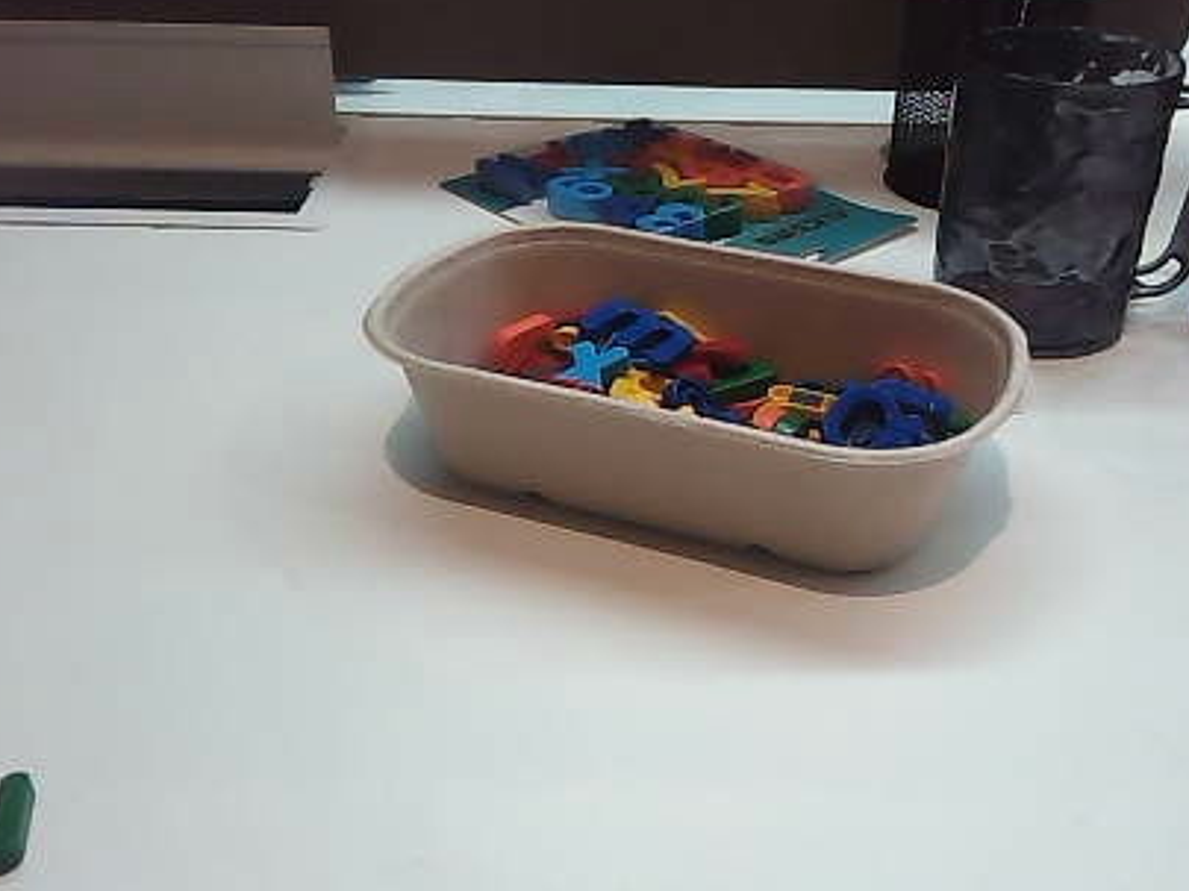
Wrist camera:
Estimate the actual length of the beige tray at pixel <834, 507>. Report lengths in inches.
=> Measured end to end, the beige tray at pixel <834, 507> is approximately 6.6 inches.
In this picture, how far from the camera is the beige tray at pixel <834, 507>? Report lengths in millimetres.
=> The depth of the beige tray at pixel <834, 507> is 346 millimetres.
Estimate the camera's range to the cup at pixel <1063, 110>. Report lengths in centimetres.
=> From where the picture was taken, the cup at pixel <1063, 110> is about 43.8 centimetres away.
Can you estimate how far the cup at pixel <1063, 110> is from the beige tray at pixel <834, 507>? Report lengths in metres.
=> As the crow flies, the beige tray at pixel <834, 507> to the cup at pixel <1063, 110> is 0.179 metres.
